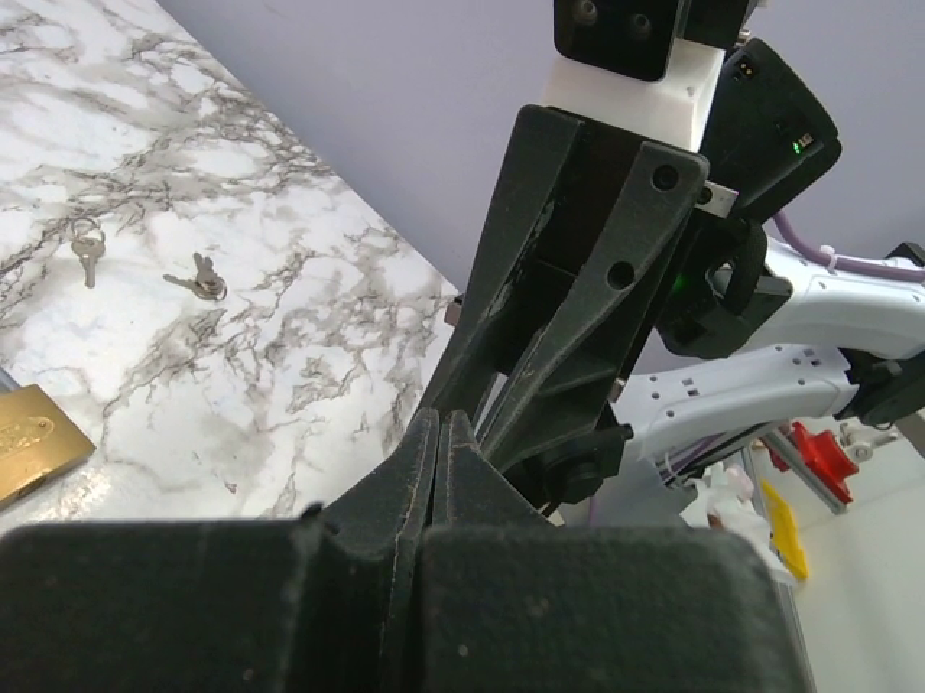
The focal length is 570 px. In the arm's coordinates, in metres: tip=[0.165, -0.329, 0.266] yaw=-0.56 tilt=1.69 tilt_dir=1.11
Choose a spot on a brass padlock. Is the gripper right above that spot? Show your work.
Brass padlock: at (44, 443)
Going straight down, the gripper lands at: (133, 688)
Error right in the picture ~ -0.094 m
Error up in the picture ~ 0.094 m
Picture right, in the arm's axes = (cos(yaw), sin(yaw)) = (cos(-0.56), sin(-0.56)) = (0.847, -0.531)
Picture up, in the arm's axes = (-sin(yaw), cos(yaw)) = (0.531, 0.847)
Move = error right * picture right + error up * picture up = -0.094 * (0.847, -0.531) + 0.094 * (0.531, 0.847) = (-0.030, 0.130) m
Goal = tip + move = (0.165, -0.329) + (-0.030, 0.130) = (0.135, -0.199) m
Length of the move = sqrt((-0.030)**2 + 0.130**2) = 0.133 m
Lined up (within 0.02 m)? 0.133 >= 0.02, so no
